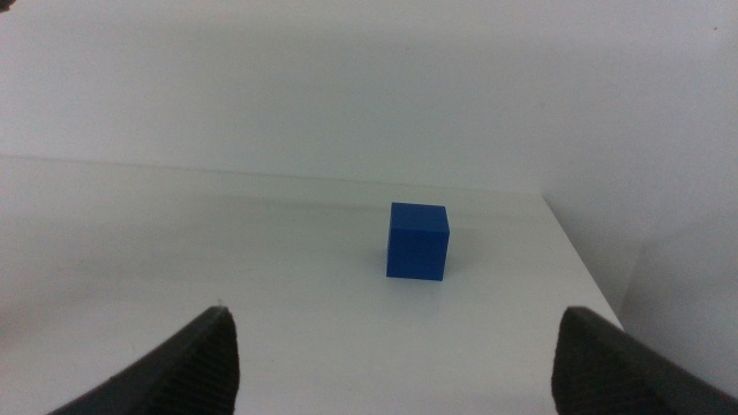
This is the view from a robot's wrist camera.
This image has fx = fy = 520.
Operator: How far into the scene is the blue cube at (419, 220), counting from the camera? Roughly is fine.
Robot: 45cm
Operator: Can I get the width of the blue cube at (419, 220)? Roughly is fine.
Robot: 5cm
